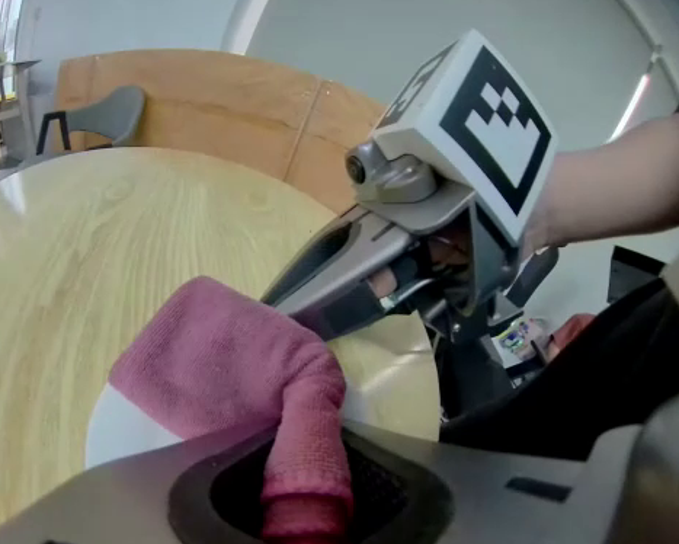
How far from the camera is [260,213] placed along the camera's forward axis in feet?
0.97

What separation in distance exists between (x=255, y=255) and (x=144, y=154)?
0.31 metres

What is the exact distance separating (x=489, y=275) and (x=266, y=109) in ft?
3.14

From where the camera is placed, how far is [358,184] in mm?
137

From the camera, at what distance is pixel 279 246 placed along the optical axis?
9.96 inches

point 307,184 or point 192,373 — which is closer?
point 192,373

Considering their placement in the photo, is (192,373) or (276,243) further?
(276,243)

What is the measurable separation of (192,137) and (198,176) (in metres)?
0.76

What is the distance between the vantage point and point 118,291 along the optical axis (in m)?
0.11

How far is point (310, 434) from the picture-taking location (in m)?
0.07

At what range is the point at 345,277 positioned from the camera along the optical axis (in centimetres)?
10.5

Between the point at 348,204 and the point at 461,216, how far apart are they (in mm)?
852

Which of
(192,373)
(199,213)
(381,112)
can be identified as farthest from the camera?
(381,112)

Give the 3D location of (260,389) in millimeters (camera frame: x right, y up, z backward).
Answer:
(-38, -59, -95)

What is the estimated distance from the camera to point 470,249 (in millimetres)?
90

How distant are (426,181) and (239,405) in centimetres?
14.0

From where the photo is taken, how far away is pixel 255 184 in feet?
1.21

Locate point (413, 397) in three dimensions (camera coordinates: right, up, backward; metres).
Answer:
(0.073, -0.115, -0.184)

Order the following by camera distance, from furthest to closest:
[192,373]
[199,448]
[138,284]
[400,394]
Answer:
[400,394], [138,284], [192,373], [199,448]

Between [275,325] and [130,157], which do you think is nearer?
[275,325]

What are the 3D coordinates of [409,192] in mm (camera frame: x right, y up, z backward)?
(33, 37, -101)

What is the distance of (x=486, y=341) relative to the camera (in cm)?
55.9

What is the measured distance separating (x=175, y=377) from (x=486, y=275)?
0.511 ft
